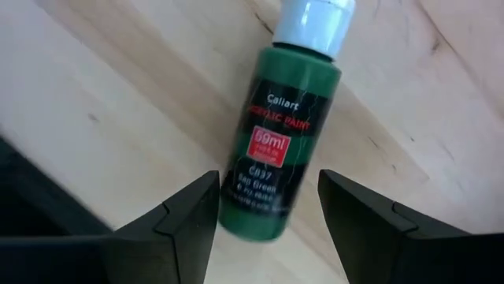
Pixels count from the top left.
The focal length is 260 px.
Prompt: Hey, can you tell whether the gripper is left or right of the white cap near (312, 27) in this picture?
Response: Left.

Prompt: To land on the green paint bottle, should the white cap near (312, 27) move up or down on screen?
Response: Down.

